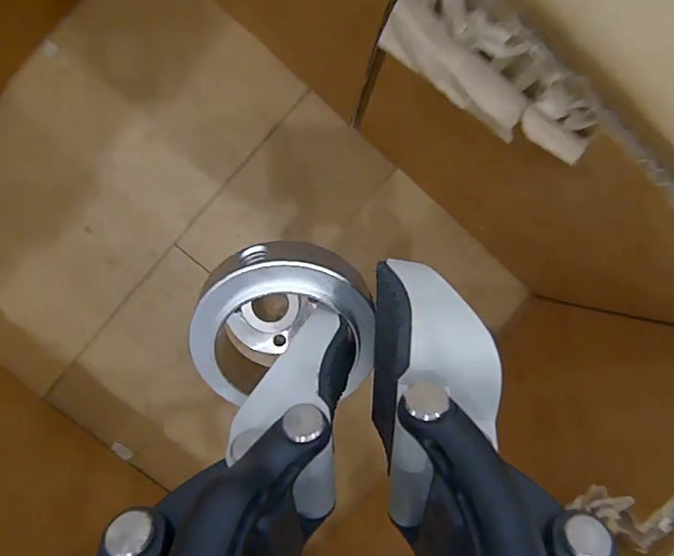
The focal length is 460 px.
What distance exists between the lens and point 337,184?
0.256 metres

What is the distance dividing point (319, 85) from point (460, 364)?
0.595ft

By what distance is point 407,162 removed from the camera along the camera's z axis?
0.766 ft

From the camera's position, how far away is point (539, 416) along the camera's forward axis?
197 mm

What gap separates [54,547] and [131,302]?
114 mm

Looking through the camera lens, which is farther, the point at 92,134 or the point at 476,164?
the point at 92,134

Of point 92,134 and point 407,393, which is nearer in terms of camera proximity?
point 407,393

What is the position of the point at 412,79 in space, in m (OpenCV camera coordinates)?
(0.025, -0.065, 0.153)

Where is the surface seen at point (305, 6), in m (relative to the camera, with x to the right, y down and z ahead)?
(-0.012, -0.095, 0.163)

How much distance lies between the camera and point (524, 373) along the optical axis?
0.226 meters

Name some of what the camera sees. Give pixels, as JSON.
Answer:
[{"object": "ring", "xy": [280, 269]}]

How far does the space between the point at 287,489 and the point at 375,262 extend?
187 millimetres

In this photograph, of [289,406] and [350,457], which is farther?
[350,457]

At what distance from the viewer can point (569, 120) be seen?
0.349 feet

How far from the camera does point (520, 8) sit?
9.5 centimetres

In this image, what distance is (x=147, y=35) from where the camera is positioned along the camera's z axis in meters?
0.247

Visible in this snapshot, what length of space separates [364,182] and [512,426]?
14.5 centimetres

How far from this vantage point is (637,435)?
0.476 ft
